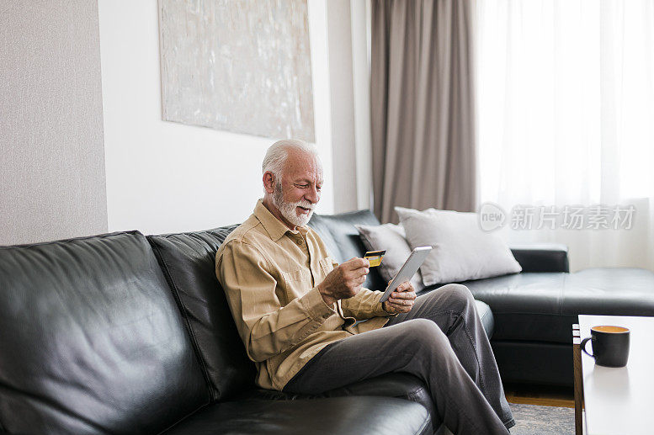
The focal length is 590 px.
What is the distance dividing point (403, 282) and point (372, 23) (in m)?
3.16

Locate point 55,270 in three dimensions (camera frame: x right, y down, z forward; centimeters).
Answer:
(-60, 12, 129)

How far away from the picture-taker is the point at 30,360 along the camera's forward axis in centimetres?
113

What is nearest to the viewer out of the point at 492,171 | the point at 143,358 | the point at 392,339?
the point at 143,358

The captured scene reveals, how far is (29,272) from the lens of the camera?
1.23 meters

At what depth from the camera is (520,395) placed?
2671 millimetres

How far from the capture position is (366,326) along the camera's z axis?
2.04 meters

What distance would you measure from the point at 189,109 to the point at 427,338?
137 cm

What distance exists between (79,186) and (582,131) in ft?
11.4

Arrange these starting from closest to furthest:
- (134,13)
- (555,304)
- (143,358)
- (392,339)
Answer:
(143,358), (392,339), (134,13), (555,304)

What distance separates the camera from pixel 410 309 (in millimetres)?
1972

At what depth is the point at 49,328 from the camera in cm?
119

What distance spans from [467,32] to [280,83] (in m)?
1.87

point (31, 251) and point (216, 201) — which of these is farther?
point (216, 201)

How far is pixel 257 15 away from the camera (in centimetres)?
289

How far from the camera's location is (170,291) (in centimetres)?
164

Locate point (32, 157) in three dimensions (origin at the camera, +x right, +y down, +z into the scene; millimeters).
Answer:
(-822, -167, 1642)

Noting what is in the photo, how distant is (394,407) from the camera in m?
1.42

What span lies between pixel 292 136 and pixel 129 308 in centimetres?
200

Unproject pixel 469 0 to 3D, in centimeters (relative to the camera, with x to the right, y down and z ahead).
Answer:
(104, -159, 428)

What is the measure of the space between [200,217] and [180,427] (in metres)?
1.23

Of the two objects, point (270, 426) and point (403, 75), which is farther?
point (403, 75)

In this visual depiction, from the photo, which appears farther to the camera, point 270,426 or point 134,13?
point 134,13
